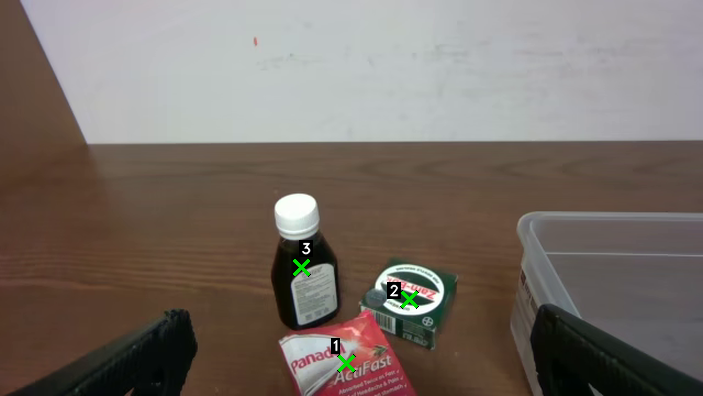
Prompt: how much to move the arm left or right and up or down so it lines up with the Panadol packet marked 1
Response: 0.005 metres to the left, 0.121 metres down

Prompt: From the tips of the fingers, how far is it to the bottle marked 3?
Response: 0.165 metres

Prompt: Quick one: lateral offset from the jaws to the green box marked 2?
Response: 0.043 metres to the right

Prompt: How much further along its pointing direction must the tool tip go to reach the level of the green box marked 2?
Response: 0.148 metres

